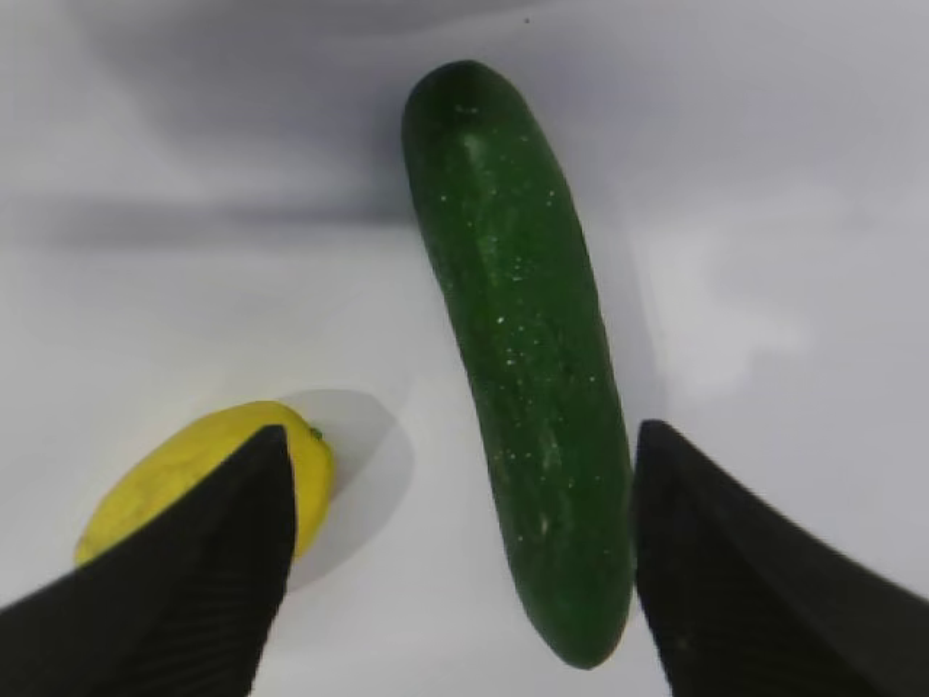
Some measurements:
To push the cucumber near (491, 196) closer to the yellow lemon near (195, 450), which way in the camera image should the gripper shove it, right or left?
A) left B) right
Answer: A
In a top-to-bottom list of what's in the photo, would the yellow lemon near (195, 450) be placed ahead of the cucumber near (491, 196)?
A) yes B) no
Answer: B
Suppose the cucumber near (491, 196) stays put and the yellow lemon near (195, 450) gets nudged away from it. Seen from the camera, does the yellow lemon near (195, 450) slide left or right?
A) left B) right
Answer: A
